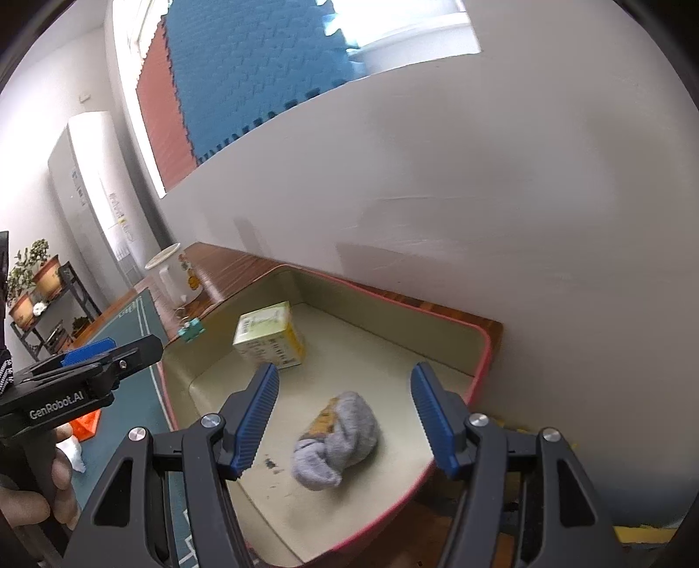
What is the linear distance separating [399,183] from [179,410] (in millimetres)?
259

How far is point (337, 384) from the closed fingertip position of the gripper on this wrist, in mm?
90

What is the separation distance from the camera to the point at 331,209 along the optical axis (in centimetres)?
28.9

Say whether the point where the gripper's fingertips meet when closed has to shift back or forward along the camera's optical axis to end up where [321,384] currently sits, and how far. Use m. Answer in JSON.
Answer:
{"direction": "forward", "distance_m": 0.087}

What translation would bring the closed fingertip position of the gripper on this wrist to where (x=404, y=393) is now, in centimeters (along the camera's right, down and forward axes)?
(4.4, 3.5, 5.8)

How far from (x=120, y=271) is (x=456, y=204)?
1.544 m

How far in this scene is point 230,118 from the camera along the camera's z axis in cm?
36.6

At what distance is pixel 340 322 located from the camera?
0.901ft

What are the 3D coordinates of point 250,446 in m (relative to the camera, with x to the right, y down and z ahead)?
(-0.031, 0.050, 0.076)

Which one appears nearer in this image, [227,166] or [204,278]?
[227,166]

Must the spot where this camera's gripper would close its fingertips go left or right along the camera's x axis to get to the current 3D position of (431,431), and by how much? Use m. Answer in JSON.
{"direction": "right", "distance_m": 0.030}

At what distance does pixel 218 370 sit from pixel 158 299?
0.390 metres

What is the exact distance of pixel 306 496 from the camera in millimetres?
138

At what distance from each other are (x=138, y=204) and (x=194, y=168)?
3.122 feet

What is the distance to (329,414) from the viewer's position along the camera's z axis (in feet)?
0.513

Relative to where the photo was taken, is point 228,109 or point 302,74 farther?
point 228,109

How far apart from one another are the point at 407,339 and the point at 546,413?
200 mm

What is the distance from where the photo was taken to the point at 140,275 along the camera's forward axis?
1.163 meters

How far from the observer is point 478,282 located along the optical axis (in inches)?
8.34

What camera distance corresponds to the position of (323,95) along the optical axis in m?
0.194

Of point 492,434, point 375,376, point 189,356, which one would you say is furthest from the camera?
point 189,356

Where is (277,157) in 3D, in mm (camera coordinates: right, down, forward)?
(-82, -175, 294)

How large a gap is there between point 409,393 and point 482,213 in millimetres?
145

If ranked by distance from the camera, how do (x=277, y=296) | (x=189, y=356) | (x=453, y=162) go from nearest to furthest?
(x=453, y=162) < (x=189, y=356) < (x=277, y=296)

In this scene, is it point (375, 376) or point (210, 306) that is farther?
point (210, 306)

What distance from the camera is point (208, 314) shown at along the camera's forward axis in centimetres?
25.1

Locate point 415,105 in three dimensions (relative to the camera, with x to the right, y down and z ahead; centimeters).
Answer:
(5.2, -13.9, 15.2)
